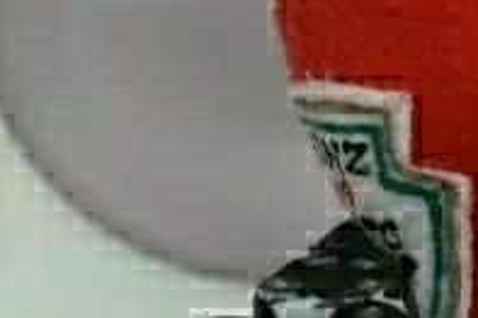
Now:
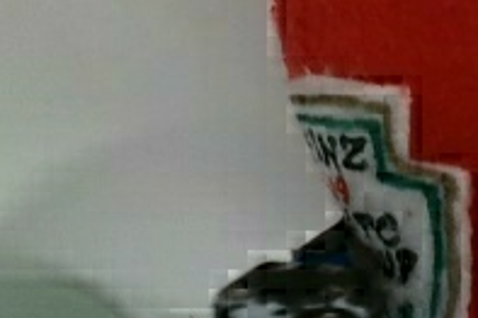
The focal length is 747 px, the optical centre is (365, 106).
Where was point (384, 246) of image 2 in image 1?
moved
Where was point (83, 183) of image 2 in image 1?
out of view
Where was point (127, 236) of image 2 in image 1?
out of view
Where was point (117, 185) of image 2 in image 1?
out of view
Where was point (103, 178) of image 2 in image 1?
out of view
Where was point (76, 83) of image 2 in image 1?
out of view
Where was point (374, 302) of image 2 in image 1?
on the gripper
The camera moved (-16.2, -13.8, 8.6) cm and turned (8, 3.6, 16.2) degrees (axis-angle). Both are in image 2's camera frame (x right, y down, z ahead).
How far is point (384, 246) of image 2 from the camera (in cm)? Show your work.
Match in image 1: it moved, so can't triangulate
Estimated depth ≈ 14.1 cm
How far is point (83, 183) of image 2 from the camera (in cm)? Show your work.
Match in image 1: out of view, so can't triangulate
Estimated depth ≈ 21.5 cm
